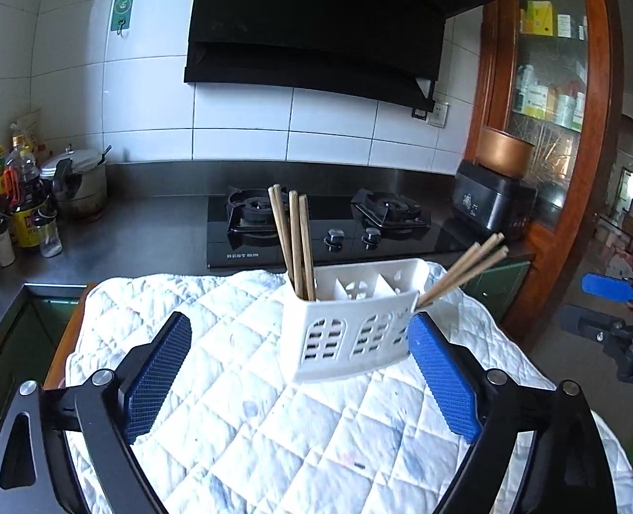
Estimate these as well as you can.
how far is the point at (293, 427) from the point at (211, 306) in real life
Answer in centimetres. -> ~24.2 centimeters
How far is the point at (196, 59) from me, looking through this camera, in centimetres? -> 67.7 centimeters.
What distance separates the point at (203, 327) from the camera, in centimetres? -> 41.8 centimeters or so.
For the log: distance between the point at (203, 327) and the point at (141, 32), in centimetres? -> Approximately 90.7 centimeters.
